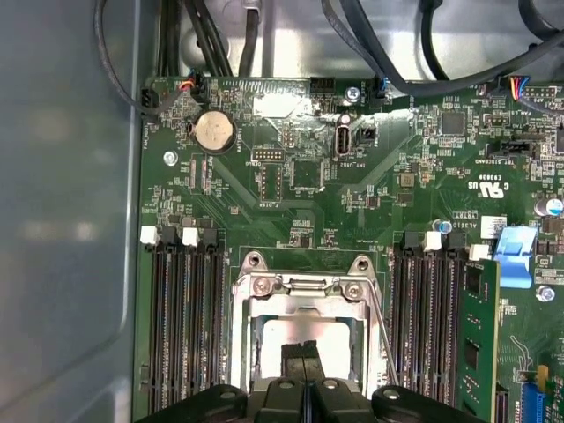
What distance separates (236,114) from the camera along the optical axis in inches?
7.24

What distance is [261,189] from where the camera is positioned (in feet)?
0.599

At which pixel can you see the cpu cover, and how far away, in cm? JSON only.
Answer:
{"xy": [304, 286], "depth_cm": 17.5}

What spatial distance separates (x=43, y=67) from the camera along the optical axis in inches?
4.65

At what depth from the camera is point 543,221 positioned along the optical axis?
0.176 meters

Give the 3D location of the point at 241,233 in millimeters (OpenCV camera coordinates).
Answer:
(-20, 9, 183)

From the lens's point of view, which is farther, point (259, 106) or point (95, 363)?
point (259, 106)

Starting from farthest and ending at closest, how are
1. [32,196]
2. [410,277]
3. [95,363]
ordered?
[410,277] → [95,363] → [32,196]

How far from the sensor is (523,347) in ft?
0.577

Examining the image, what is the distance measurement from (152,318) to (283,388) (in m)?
0.102

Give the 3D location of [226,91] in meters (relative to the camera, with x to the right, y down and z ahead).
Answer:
(-0.028, -0.065, 0.184)

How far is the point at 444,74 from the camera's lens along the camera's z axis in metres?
0.182

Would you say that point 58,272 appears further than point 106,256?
No

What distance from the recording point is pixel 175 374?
0.182 meters

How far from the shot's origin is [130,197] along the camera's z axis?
18.0cm

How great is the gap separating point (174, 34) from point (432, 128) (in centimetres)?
15.3

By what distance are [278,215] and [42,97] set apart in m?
0.110

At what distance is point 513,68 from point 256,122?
0.128 m
